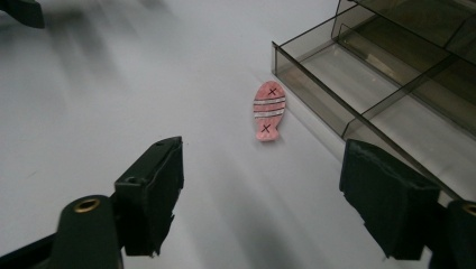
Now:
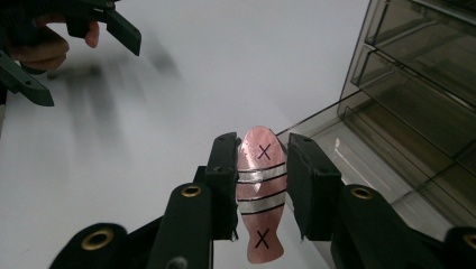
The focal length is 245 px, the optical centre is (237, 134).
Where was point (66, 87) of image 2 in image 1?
[47, 31]
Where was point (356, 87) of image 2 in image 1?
[352, 3]
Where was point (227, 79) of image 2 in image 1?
[220, 15]
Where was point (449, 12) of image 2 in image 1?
out of view
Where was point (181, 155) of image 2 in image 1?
[182, 81]
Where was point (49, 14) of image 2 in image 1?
out of view
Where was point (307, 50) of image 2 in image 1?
out of view
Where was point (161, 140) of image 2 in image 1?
[159, 71]
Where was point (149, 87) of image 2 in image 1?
[140, 27]
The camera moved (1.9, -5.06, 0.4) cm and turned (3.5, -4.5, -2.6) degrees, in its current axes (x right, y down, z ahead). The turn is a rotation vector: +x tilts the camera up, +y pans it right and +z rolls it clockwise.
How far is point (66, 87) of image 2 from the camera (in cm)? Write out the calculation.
In image 1: (47, 31)
Lens distortion: small
Corrected for the turn = (47, 31) rotated by (-3.5, 4.5, 2.6) degrees = (84, 46)
Disparity in y = 46 - 87 = -41 px
Pixels from centre = 46 - 134 = -88 px
Depth = (focal length × move down - pixels from centre × move ahead) / disparity = (245 × (-5.06) - (-88) × 0.4) / (-41) = (-1239.7 - (-35.2)) / (-41) = -1204.5 / (-41) = 29.4 cm
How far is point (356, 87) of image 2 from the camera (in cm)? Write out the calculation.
In image 1: (352, 3)
Lens distortion: small
Corrected for the turn = (352, 3) rotated by (-3.5, 4.5, 2.6) degrees = (378, 22)
Disparity in y = 22 - 87 = -65 px
Pixels from centre = 22 - 134 = -112 px
Depth = (focal length × move down - pixels from centre × move ahead) / disparity = (245 × (-5.06) - (-112) × 0.4) / (-65) = (-1239.7 - (-44.8)) / (-65) = -1194.9 / (-65) = 18.4 cm
